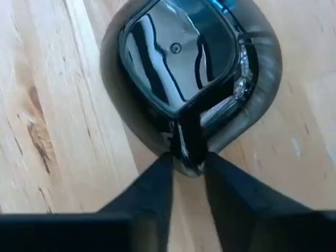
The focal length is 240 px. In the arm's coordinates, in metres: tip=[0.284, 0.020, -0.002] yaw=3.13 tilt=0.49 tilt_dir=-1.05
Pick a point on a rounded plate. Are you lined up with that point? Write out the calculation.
Rounded plate: pixel (179, 56)
Where the gripper would land: (191, 160)
Gap right in the picture ≈ -0.001 m
Gap up in the picture ≈ 0.043 m
Picture right, in the arm's axes = (cos(yaw), sin(yaw)) = (cos(3.13), sin(3.13)) = (-1.000, 0.012)
Picture up, in the arm's axes = (-sin(yaw), cos(yaw)) = (-0.012, -1.000)
Move = gap right * picture right + gap up * picture up = -0.001 * (-1.000, 0.012) + 0.043 * (-0.012, -1.000) = (0.000, -0.043) m
Target = tip + move = (0.284, 0.020) + (0.000, -0.043) = (0.284, -0.023) m
Length of the move = sqrt(0.000^2 + (-0.043)^2) = 0.043 m
Lined up (within 0.02 m)? 0.043 >= 0.02, so no
